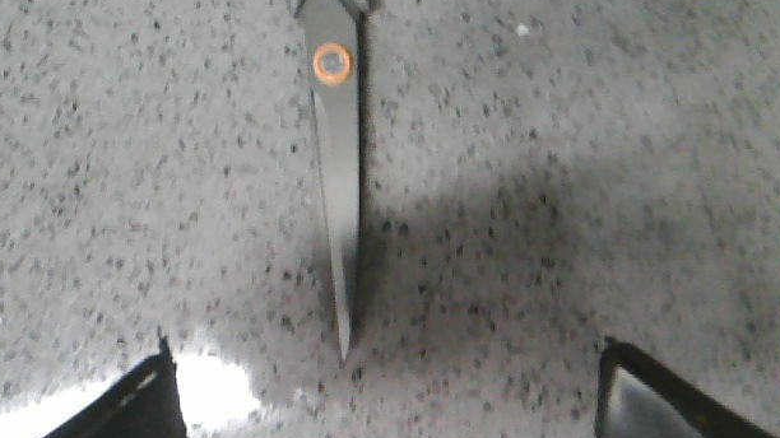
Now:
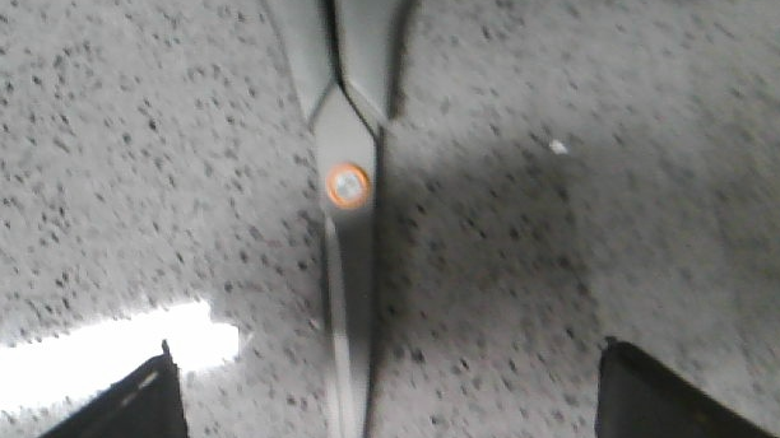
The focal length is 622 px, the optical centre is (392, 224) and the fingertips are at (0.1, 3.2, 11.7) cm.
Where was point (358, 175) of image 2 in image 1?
[341, 52]
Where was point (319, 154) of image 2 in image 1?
[306, 38]
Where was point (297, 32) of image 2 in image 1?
out of view
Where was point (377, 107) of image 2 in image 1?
out of view
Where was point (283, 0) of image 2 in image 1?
out of view
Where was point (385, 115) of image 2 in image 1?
[365, 0]
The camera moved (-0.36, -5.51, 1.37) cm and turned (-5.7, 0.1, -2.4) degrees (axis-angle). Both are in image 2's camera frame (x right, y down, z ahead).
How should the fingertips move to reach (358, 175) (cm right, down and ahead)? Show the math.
In image 1: (341, 52)
Lens distortion: small
Corrected for the turn = (341, 52) rotated by (5.7, -0.1, 2.4) degrees = (347, -19)
Disparity in y = -19 - 175 = -194 px
Pixels from centre = -19 - 224 = -243 px
Depth = (focal length × move down - pixels from centre × move ahead) / disparity = (622 × (-5.51) - (-243) × 1.37) / (-194) = (-3427.22 - (-332.91)) / (-194) = -3094.31 / (-194) = 16.0 cm
Right of the camera = (x - centre x) × depth / focal length = (358 - 392) × 16.0 / 622 = -0.9 cm
Down from the camera = (y - centre y) × depth / focal length = (175 - 224) × 16.0 / 622 = -1.3 cm
From the fingertips = (right, down, depth) - fingertips = (-0.9, -1.3, 16.0) - (0.1, 3.2, 11.7) = (-1.0, -4.5, 4.3) cm
Between the fingers? no
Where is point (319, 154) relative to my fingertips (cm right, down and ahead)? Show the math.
In image 1: (306, 38)
Lens distortion: small
Corrected for the turn = (306, 38) rotated by (5.7, -0.1, 2.4) degrees = (311, -35)
Disparity in y = -35 - 154 = -189 px
Pixels from centre = -35 - 224 = -259 px
Depth = (focal length × move down - pixels from centre × move ahead) / disparity = (622 × (-5.51) - (-259) × 1.37) / (-189) = (-3427.22 - (-354.83)) / (-189) = -3072.39 / (-189) = 16.3 cm
Right of the camera = (x - centre x) × depth / focal length = (319 - 392) × 16.3 / 622 = -1.9 cm
Down from the camera = (y - centre y) × depth / focal length = (154 - 224) × 16.3 / 622 = -1.8 cm
From the fingertips = (right, down, depth) - fingertips = (-1.9, -1.8, 16.3) - (0.1, 3.2, 11.7) = (-2.0, -5.0, 4.6) cm
Between the fingers? no
